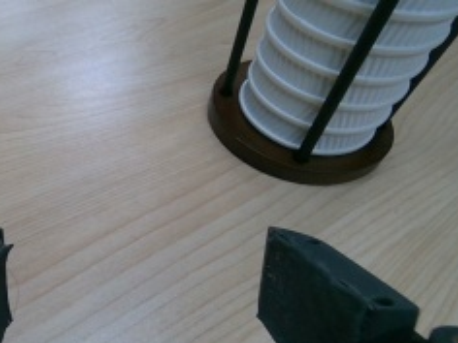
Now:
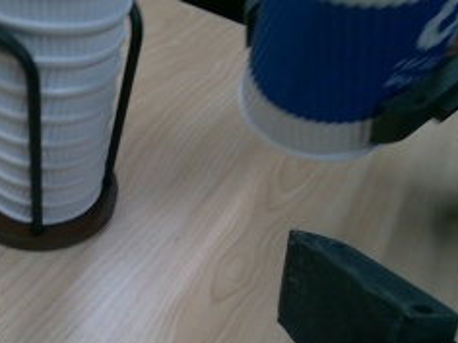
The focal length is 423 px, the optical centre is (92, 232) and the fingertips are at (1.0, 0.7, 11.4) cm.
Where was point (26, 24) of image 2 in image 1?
out of view
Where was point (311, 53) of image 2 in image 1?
out of view
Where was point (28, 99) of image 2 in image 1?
out of view
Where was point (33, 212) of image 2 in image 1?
[306, 136]
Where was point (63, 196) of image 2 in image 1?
[348, 123]
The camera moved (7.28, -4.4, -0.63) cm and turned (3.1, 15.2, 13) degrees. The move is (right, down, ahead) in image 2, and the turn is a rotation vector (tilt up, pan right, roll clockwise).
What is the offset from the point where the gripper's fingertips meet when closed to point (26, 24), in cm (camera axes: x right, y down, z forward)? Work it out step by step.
Match in image 1: out of view, so can't triangulate
Depth ≈ 16.8 cm
Right of the camera = (x - centre x) · depth / focal length = (26 - 92) · 16.8 / 423 = -2.6 cm
Down from the camera = (y - centre y) · depth / focal length = (24 - 232) · 16.8 / 423 = -8.3 cm
From the fingertips = (right, down, depth) - fingertips = (-2.6, -8.3, 16.8) - (1.0, 0.7, 11.4) = (-3.6, -9.0, 5.4) cm
Between the fingers? no
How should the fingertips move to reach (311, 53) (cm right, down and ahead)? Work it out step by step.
Match in image 1: out of view, so can't triangulate
Depth ≈ 15.0 cm
Right of the camera ≈ 7.9 cm
Down from the camera ≈ -6.5 cm
From the fingertips = (right, down, depth) - fingertips = (7.9, -6.5, 15.0) - (1.0, 0.7, 11.4) = (6.9, -7.2, 3.6) cm
Between the fingers? no
